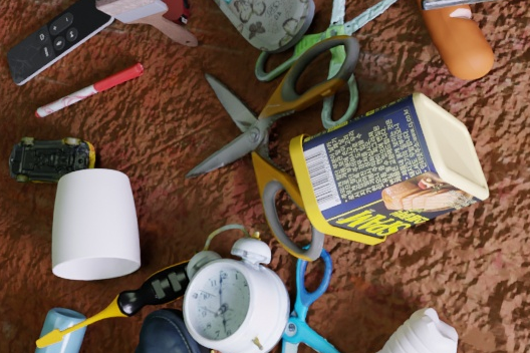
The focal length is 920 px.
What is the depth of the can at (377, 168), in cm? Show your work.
Edge pixels: (303, 208), (473, 144)
Actual span across the view ≈ 13.9 cm
Apparent span = sqrt((473 - 303)^2 + (208 - 144)^2) = 182 px
Distance = focal length * actual span / apparent span = 920 * 13.9 / 182 = 70.3 cm
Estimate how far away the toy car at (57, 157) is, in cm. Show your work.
Edge pixels: (8, 160), (96, 160)
Actual span across the view ≈ 9.1 cm
Apparent span = 96 - 8 = 88 px
Distance = focal length * actual span / apparent span = 920 * 9.1 / 88 = 95.1 cm
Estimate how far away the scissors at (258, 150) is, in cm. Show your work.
Edge pixels: (346, 36), (304, 260)
Actual span across the view ≈ 20.1 cm
Apparent span = sqrt((346 - 304)^2 + (260 - 36)^2) = 228 px
Distance = focal length * actual span / apparent span = 920 * 20.1 / 228 = 81.1 cm
